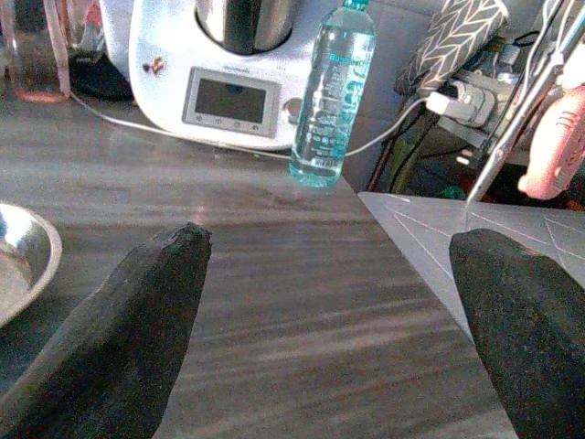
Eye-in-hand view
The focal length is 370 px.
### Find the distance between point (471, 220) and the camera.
0.497m

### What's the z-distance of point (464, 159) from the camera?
0.570m

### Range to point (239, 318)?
0.251m

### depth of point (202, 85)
0.497m

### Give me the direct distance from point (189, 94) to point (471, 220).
0.413m

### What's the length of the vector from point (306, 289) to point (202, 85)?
0.336m

